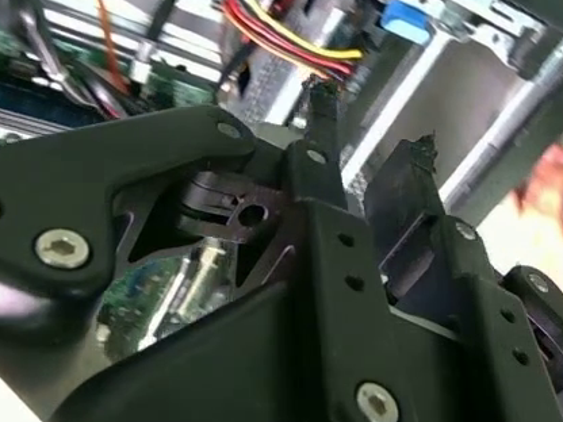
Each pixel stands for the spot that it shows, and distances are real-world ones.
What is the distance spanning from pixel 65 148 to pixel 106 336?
0.41m

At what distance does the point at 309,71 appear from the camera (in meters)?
0.20

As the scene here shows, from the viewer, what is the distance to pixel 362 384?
6.6cm

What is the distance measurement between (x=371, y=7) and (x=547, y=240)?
35.7 centimetres

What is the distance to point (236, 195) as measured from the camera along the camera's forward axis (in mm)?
106

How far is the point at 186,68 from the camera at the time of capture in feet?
1.14

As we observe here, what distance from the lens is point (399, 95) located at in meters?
0.21

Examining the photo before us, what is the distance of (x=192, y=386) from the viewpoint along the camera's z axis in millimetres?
64

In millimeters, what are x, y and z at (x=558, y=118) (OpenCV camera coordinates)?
(109, -37, 203)

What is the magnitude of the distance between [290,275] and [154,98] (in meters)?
0.28

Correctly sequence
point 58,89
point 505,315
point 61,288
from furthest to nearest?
point 58,89 → point 505,315 → point 61,288

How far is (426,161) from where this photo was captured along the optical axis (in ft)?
0.47

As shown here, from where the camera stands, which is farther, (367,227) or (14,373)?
(367,227)

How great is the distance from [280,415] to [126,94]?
0.836ft

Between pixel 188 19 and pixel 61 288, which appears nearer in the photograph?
pixel 61 288

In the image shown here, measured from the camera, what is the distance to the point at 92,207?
77mm

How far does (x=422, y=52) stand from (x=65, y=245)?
6.48 inches

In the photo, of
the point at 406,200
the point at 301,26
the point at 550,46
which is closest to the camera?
the point at 406,200

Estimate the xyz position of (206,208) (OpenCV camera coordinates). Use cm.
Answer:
(-1.4, 0.0, 10.6)

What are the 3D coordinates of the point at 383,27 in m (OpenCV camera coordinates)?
(0.037, -0.066, 0.188)

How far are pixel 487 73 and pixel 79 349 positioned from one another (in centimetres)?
23.0

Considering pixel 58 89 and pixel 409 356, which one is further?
pixel 58 89

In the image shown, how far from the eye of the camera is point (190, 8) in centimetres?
32.7
